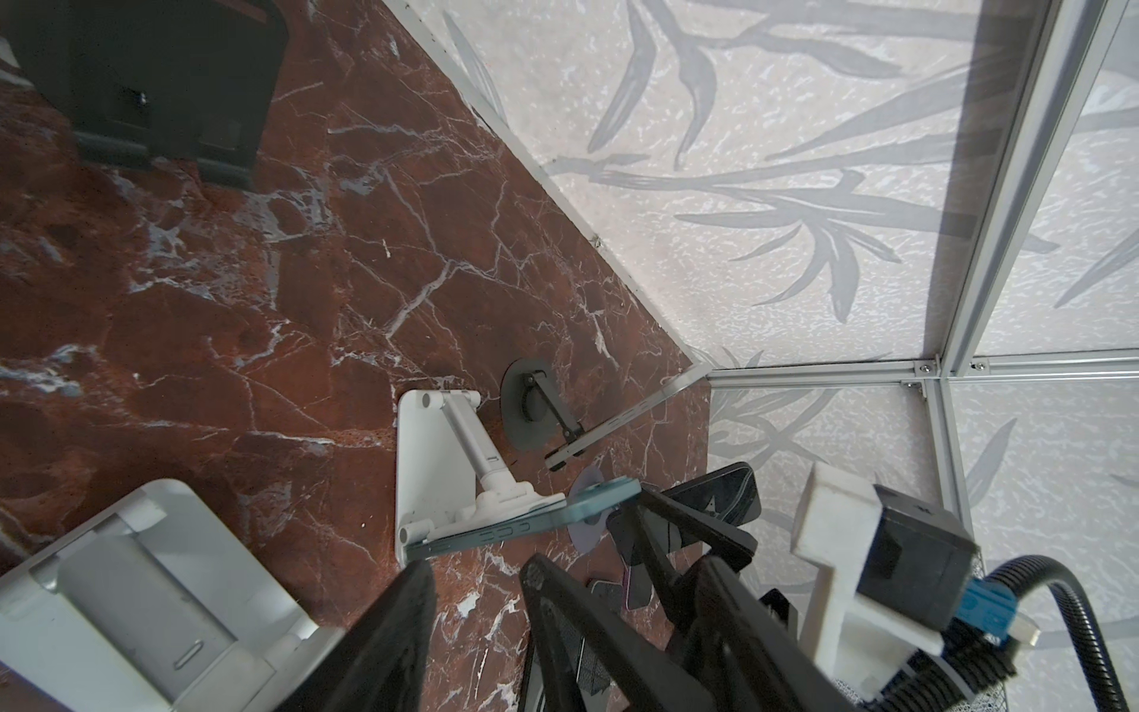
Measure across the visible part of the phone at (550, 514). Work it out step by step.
True span ≈ 14.9 cm
Edges: (407, 559), (641, 487)
Span in pixels = √((641 - 407)² + (559 - 487)²) = 245 px
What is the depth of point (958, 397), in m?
0.66
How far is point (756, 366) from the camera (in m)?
0.83
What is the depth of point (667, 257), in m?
0.57
